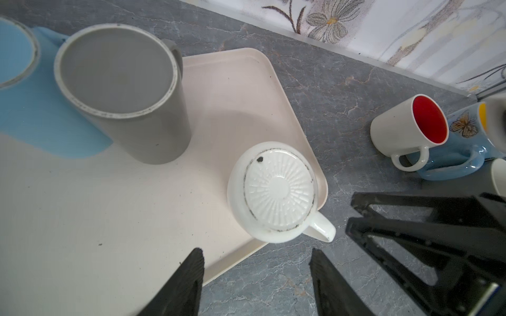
Q: Is the gripper situated to the left of the white mug @ (410, 128)? (yes/no)
A: yes
Q: With respect to the gripper's fingertips, which is farther: the grey mug @ (118, 70) or the blue handle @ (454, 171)?
A: the blue handle
Q: which way from the gripper is the tray @ (104, 220) in the image, left or right?
A: left
Q: would the tray @ (104, 220) travel farther from the camera or closer to it on its way to the white mug @ (410, 128)?
A: farther
Q: Tell me if the grey mug @ (118, 70) is up or down from the tray @ (104, 220) in this photo.
A: up
Q: Ignoring left and right, is the white mug @ (410, 128) up or down from the grey mug @ (118, 70) in the picture?
A: down
